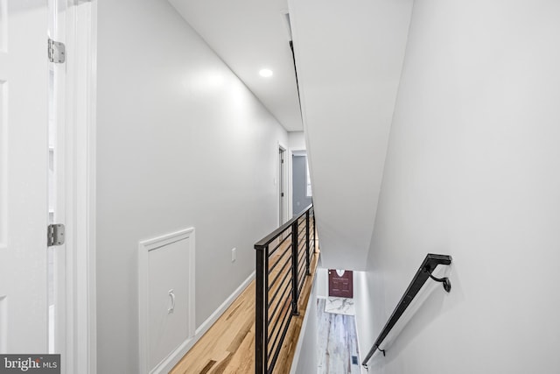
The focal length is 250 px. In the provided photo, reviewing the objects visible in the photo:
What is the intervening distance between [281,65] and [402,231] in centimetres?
210

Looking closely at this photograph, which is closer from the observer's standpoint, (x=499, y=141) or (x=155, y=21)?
(x=499, y=141)

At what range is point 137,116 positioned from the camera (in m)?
1.50

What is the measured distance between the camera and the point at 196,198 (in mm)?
2119

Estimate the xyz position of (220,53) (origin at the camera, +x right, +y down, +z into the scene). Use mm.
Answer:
(-565, -1272, 2438)

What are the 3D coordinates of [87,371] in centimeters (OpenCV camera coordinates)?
(-90, 86, 119)

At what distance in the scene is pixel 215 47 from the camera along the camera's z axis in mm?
2330

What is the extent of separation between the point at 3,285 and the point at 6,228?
21 centimetres

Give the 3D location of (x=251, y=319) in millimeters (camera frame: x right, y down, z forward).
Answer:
(-271, 1261, 2432)

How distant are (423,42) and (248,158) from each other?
96.8 inches

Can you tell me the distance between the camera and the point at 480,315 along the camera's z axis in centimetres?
61

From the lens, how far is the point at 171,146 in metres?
1.80

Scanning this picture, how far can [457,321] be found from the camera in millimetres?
738

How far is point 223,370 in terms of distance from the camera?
1774 mm

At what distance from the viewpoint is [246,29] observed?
6.81 ft

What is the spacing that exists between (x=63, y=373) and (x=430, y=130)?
1.87 metres

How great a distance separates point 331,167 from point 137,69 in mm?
1590

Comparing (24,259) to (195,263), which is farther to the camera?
(195,263)

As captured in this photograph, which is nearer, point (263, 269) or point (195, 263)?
point (263, 269)

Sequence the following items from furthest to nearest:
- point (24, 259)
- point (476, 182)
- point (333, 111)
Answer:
point (333, 111) > point (24, 259) > point (476, 182)

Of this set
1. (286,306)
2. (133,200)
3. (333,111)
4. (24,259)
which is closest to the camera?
(24,259)

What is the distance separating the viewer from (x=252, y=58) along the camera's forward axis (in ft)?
8.30

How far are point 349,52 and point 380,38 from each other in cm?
17
